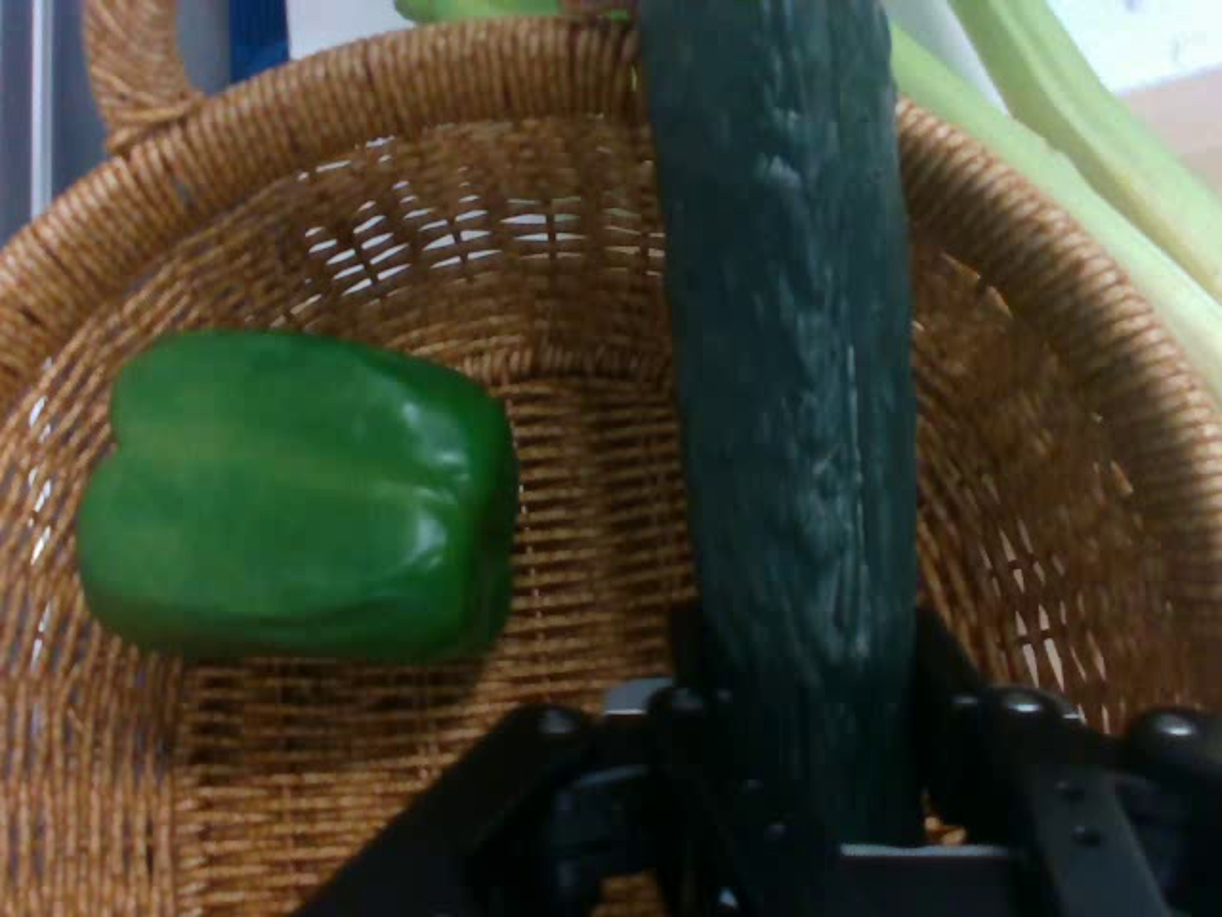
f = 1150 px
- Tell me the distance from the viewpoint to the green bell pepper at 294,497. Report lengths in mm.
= 217
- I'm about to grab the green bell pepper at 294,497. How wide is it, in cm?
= 8.4
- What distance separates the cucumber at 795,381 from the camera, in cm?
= 14.6
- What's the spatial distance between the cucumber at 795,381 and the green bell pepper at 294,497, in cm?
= 11.0
